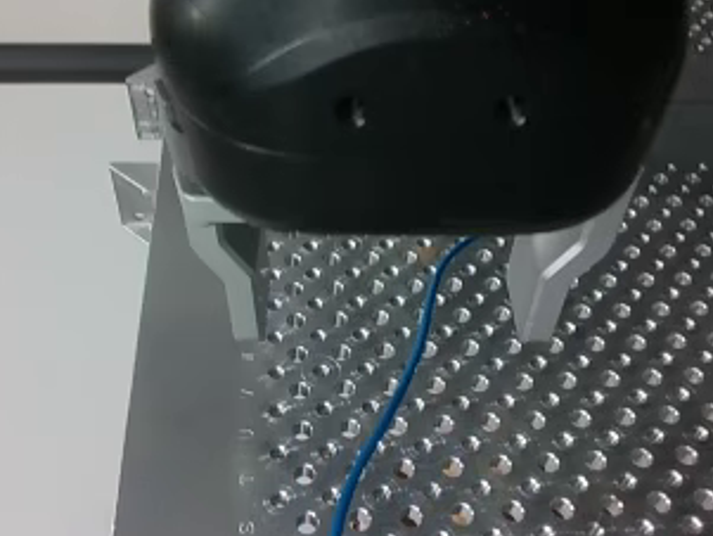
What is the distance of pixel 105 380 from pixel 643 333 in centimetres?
25.3

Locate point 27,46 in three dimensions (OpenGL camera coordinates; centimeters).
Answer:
(-24.3, 16.4, -53.3)

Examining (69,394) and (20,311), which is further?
(20,311)

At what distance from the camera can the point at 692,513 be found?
0.29m

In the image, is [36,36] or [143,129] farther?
[36,36]

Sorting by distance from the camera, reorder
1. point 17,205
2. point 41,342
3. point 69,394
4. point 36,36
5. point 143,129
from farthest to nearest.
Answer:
1. point 36,36
2. point 143,129
3. point 17,205
4. point 41,342
5. point 69,394

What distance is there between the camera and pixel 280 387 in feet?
1.03

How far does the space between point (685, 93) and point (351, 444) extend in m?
0.36

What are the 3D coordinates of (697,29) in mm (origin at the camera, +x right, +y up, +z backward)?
(262, 183, -566)

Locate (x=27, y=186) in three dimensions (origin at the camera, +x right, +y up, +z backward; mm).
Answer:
(-194, 48, -424)

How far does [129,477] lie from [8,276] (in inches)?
5.87

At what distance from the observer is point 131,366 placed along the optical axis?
0.33m

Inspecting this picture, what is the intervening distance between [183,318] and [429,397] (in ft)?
0.39

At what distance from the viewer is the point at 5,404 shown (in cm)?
31.1

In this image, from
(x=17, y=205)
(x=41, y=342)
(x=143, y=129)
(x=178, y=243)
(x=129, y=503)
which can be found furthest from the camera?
(x=143, y=129)

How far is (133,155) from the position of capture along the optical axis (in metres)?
0.46

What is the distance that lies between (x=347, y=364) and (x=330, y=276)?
54 mm

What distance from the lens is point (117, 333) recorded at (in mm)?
344

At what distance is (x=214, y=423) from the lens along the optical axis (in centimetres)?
29.8

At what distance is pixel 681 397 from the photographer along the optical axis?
12.92 inches

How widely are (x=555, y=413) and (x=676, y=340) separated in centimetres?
8.2

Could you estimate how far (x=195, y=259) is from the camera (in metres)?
0.36

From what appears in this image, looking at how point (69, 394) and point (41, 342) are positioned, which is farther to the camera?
point (41, 342)
